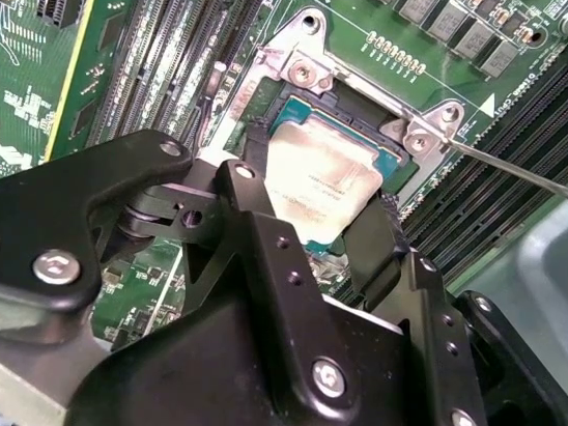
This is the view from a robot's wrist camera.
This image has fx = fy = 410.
- How far away does the cpu seen at [332, 174] sit from the point where this was shot? Report lengths in cm.
- 14.3 centimeters.
- How far off is pixel [133, 45] from the cpu seen at [332, 174]? Report lengths in cm.
- 7.6 centimeters.
- How far is pixel [239, 47] from where the picture was taken? Report lengths in cm.
- 12.8 centimeters.
- Find the distance between pixel [123, 113] and the camera. Report lengths in cm.
- 13.9 centimeters.
- Checking: how far is pixel [367, 88] from my camera right now? Report lengths in cm.
- 13.0 centimeters.
- What's the distance to pixel [368, 265] from the camera position? Report lengths in cm.
- 13.3 centimeters.
- Which one is closer to the lens, pixel [133, 45] or pixel [89, 301], in this image?
- Pixel [89, 301].
- Determine the distance from pixel [404, 373] to pixel [367, 88]. Report lengths in cm.
- 8.6 centimeters.
